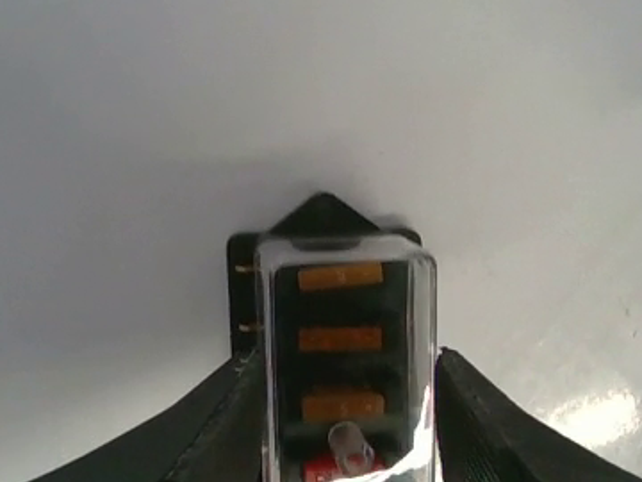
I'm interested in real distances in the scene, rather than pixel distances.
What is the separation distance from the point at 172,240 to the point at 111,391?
1.80 inches

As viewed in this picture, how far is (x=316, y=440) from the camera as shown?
164 millimetres

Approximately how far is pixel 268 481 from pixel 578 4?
0.506 ft

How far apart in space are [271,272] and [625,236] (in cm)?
11.1

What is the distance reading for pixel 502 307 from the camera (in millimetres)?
203

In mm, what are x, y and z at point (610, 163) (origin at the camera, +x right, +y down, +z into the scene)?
(85, -23, 202)

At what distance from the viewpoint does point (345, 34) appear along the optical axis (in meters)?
0.192

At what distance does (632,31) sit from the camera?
0.199m

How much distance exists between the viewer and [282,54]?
19.1 centimetres

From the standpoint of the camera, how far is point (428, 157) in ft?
0.646

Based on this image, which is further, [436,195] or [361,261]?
[436,195]

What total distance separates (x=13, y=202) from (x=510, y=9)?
14.5cm

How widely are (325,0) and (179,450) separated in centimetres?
13.9

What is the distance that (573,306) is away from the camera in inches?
8.05

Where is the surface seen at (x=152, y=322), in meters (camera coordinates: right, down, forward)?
(-0.046, 0.023, 0.194)

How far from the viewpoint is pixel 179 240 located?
19.3 cm

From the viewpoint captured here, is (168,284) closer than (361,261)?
No

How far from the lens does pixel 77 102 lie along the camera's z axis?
187 mm

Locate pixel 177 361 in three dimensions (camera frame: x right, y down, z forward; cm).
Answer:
(-4.0, 3.4, 19.5)

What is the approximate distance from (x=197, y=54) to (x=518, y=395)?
13.4 cm
